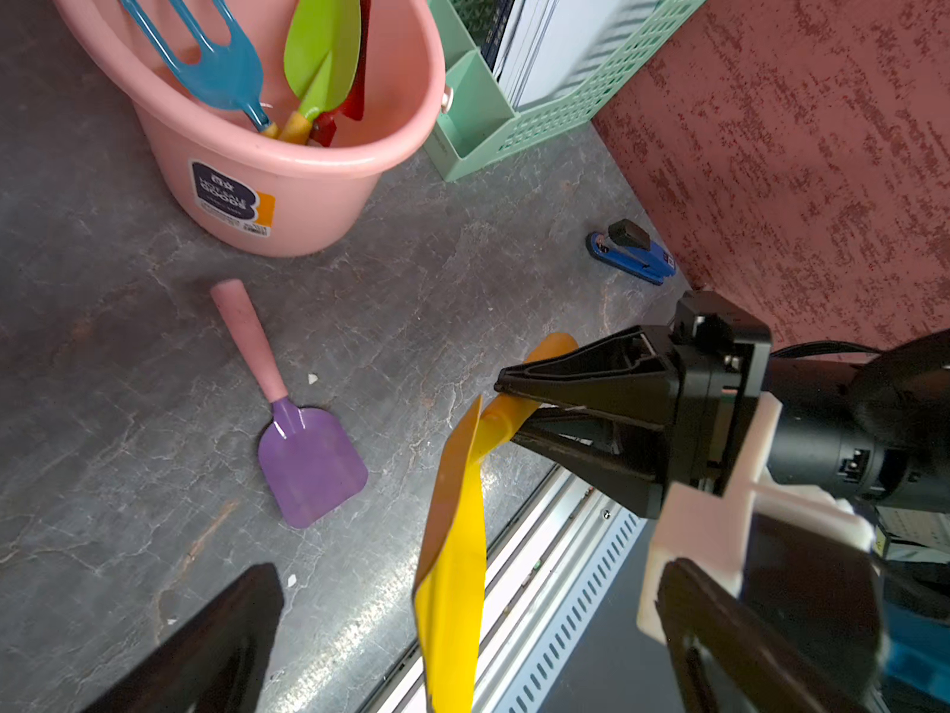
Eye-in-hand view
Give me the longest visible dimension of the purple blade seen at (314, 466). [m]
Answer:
The estimate for the length of the purple blade seen at (314, 466) is 0.099 m.
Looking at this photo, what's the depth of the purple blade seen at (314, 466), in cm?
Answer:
Along the camera's viewing axis, the purple blade seen at (314, 466) is 34.9 cm out.
